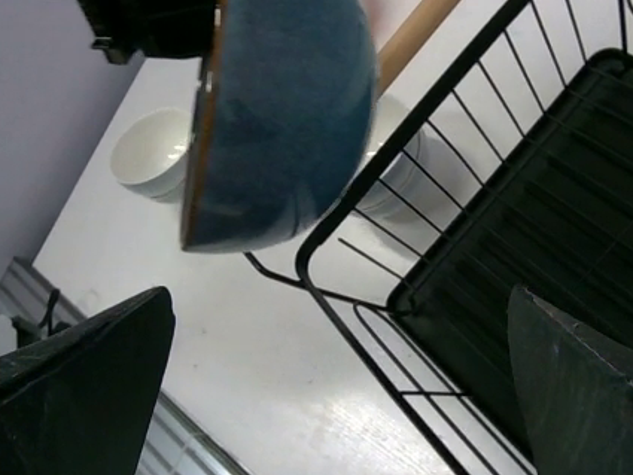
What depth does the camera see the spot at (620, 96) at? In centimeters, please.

46.7 cm

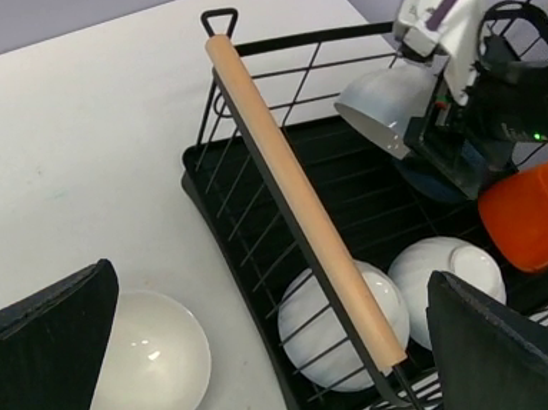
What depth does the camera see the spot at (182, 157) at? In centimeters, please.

56.9 cm

